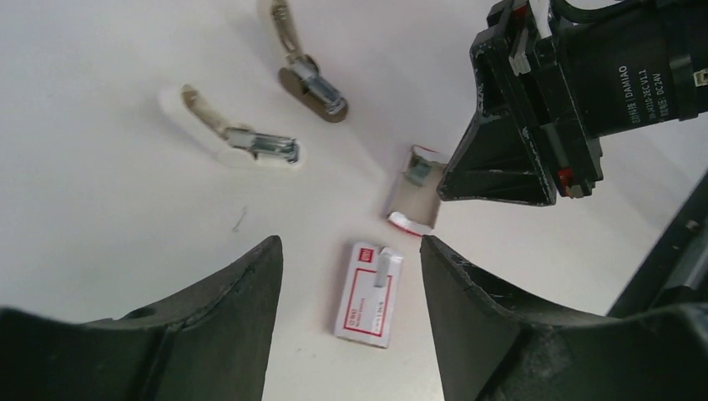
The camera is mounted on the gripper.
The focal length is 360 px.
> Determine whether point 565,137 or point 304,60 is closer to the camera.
point 565,137
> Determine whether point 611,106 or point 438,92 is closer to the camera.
point 611,106
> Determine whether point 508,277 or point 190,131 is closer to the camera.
point 190,131
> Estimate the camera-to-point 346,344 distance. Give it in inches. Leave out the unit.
9.7
